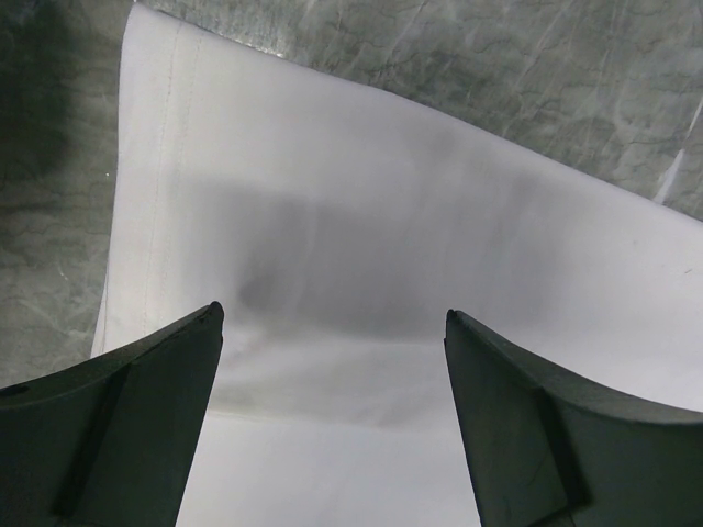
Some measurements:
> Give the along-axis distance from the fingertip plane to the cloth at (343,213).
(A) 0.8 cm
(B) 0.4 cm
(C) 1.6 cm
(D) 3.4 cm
D
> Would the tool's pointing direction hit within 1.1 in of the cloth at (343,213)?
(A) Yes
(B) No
A
